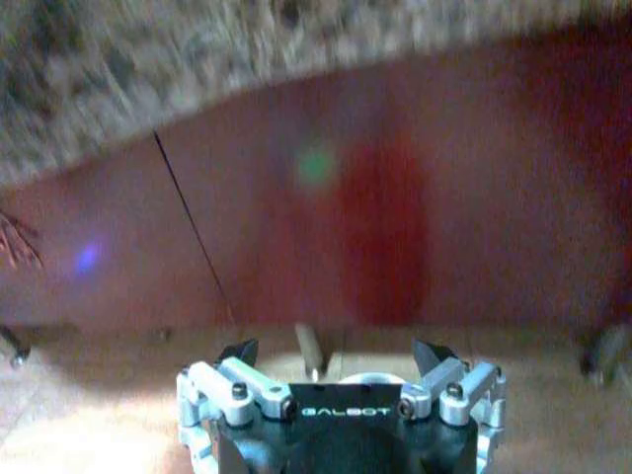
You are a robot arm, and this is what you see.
Report the depth value at point (19, 336).
approximately 109.4 centimetres
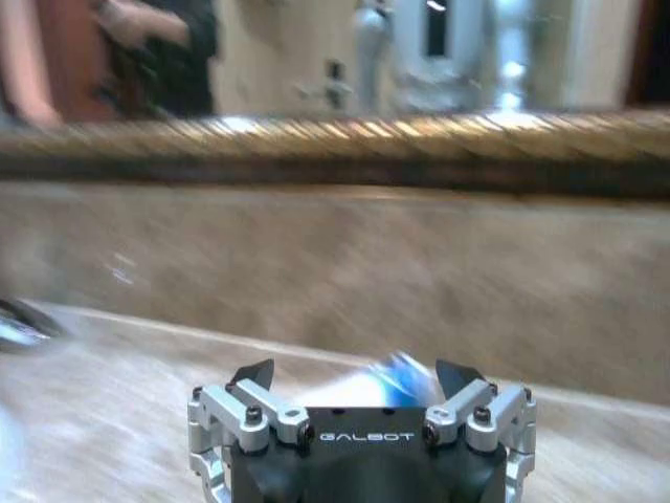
Report the depth value at point (474, 280).
approximately 29.9 centimetres
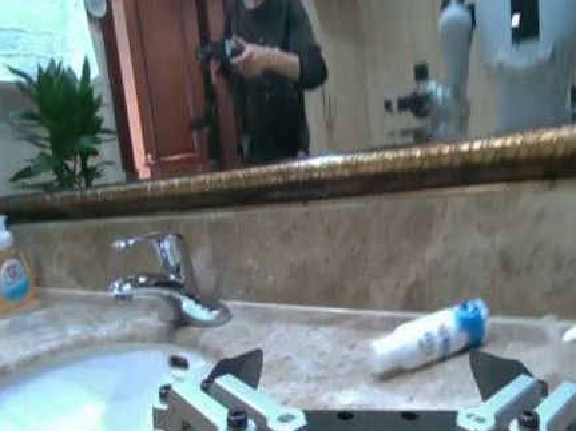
Report the depth value at point (2, 223).
approximately 107.1 centimetres
